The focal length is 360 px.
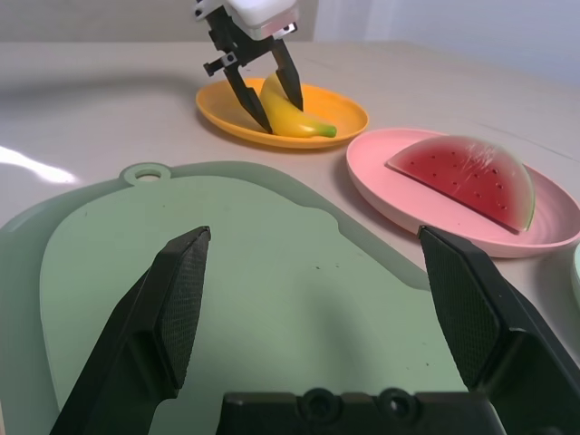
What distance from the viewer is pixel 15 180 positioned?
263 mm

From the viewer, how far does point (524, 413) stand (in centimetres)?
7.5

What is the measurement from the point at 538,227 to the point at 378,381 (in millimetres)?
219

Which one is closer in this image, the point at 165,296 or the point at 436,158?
the point at 165,296

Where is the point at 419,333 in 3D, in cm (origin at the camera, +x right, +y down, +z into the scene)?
(7.5, 6.5, 19.8)

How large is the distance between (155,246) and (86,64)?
1.390 feet

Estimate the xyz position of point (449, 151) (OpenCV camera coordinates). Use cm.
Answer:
(15.3, -6.1, 33.0)

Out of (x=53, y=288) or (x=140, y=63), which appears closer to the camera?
(x=53, y=288)

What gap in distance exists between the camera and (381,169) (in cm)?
35.7

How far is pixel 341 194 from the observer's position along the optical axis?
1.039 ft

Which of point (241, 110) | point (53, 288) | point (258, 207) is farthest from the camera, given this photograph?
point (241, 110)

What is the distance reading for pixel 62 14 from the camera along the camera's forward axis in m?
0.751

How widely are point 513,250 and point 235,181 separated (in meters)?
0.214

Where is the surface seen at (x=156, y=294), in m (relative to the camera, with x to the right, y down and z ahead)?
(-0.032, 0.019, 0.088)

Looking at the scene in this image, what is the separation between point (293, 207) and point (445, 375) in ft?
0.514

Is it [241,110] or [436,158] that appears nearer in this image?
[436,158]

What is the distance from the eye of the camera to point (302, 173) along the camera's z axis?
0.337 metres

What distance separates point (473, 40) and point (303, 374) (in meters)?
1.029

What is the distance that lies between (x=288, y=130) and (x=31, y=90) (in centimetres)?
30.2

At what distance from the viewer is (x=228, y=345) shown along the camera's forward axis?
178mm

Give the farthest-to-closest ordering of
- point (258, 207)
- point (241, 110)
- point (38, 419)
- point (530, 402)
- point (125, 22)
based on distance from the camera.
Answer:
point (125, 22) > point (241, 110) > point (258, 207) > point (38, 419) > point (530, 402)

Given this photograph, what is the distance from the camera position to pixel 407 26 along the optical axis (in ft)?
3.368

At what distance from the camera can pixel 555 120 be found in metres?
0.568
